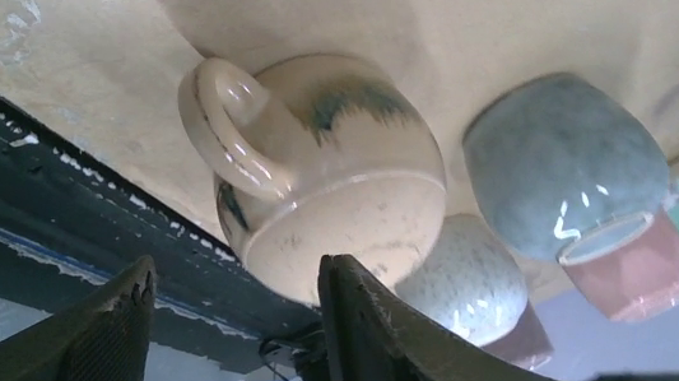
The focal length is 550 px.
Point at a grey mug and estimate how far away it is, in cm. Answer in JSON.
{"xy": [564, 158], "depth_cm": 27.4}
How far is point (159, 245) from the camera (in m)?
0.33
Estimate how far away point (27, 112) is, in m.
0.22
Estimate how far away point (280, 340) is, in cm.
53.5
